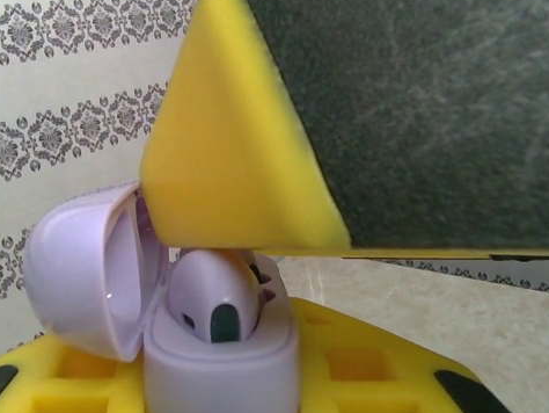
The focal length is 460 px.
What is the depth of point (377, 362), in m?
0.069
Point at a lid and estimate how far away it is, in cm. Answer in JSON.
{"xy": [96, 262], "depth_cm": 5.8}
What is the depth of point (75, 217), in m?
0.062
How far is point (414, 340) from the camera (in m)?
0.571
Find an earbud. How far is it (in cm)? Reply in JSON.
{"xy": [214, 294], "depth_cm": 6.0}
